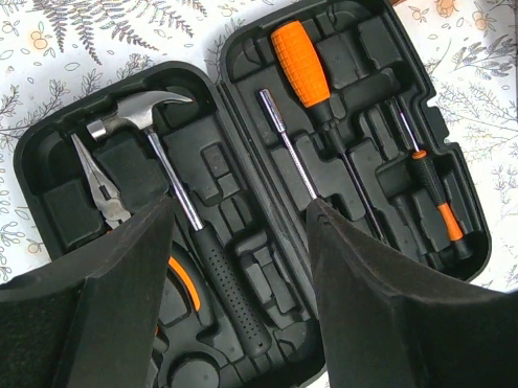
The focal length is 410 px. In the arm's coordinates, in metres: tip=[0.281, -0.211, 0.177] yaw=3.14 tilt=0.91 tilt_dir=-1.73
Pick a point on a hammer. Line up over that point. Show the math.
Hammer: at (135, 108)
Spot straight below the gripper: (201, 186)
Gap right in the picture ≈ -0.046 m
Gap up in the picture ≈ 0.054 m
Picture right, in the arm's axes = (cos(yaw), sin(yaw)) = (cos(3.14), sin(3.14)) = (-1.000, 0.002)
Picture up, in the arm's axes = (-sin(yaw), cos(yaw)) = (-0.002, -1.000)
Move = gap right × picture right + gap up × picture up = -0.046 × (-1.000, 0.002) + 0.054 × (-0.002, -1.000) = (0.046, -0.054) m
Target = tip + move = (0.281, -0.211) + (0.046, -0.054) = (0.327, -0.265) m
Length of the move = √(0.046² + (-0.054)²) = 0.071 m
Lined up to begin with (within 0.02 m)? 0.071 ≥ 0.02, so no
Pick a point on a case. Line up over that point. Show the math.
Case: at (228, 155)
Spot straight below the gripper: (201, 186)
Gap right in the picture ≈ 0.018 m
Gap up in the picture ≈ 0.022 m
Picture right, in the arm's axes = (cos(yaw), sin(yaw)) = (cos(3.14), sin(3.14)) = (-1.000, 0.002)
Picture up, in the arm's axes = (-sin(yaw), cos(yaw)) = (-0.002, -1.000)
Move = gap right × picture right + gap up × picture up = 0.018 × (-1.000, 0.002) + 0.022 × (-0.002, -1.000) = (-0.018, -0.022) m
Target = tip + move = (0.281, -0.211) + (-0.018, -0.022) = (0.263, -0.233) m
Length of the move = √((-0.018)² + (-0.022)²) = 0.028 m
Lined up to begin with (within 0.02 m)? 0.028 ≥ 0.02, so no
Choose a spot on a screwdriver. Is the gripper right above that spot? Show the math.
Screwdriver: at (424, 166)
Spot straight below the gripper: (201, 186)
Gap right in the picture ≈ 0.173 m
Gap up in the picture ≈ 0.013 m
Picture right, in the arm's axes = (cos(yaw), sin(yaw)) = (cos(3.14), sin(3.14)) = (-1.000, 0.002)
Picture up, in the arm's axes = (-sin(yaw), cos(yaw)) = (-0.002, -1.000)
Move = gap right × picture right + gap up × picture up = 0.173 × (-1.000, 0.002) + 0.013 × (-0.002, -1.000) = (-0.173, -0.013) m
Target = tip + move = (0.281, -0.211) + (-0.173, -0.013) = (0.108, -0.224) m
Length of the move = √((-0.173)² + (-0.013)²) = 0.173 m
Lined up (within 0.02 m)? 0.173 ≥ 0.02, so no
